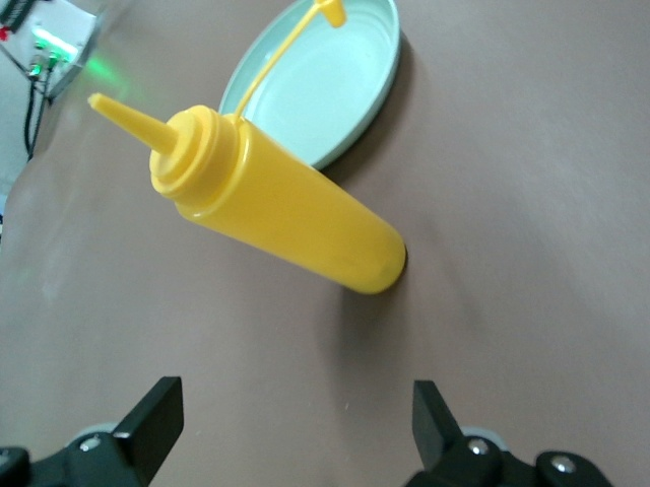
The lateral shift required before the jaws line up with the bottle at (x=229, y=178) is 2.6 cm to the left.
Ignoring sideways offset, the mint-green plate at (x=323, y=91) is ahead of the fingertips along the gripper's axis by 19.8 cm.
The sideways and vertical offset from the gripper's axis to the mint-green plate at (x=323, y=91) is 0.9 cm to the right and 17.2 cm up.
